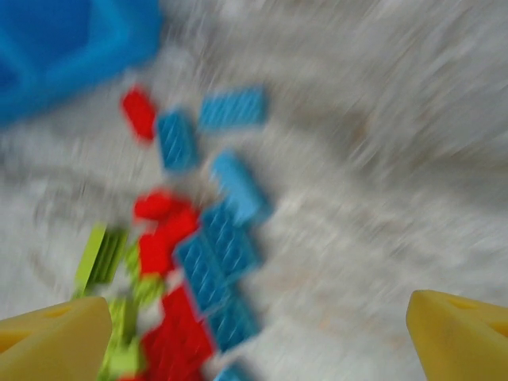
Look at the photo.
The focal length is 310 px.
<question>Suppose the blue brick at 236,109 gets towed away from the lime green brick at 148,287. Which side of the blue brick at 236,109 is at the back, left or right?
[A] left [B] right</question>
<answer>[A] left</answer>
<question>To slide the lime green brick at 148,287 horizontally in the image until it touches the blue brick at 236,109, which way does the lime green brick at 148,287 move, left or right?
[A] left [B] right</question>
<answer>[B] right</answer>
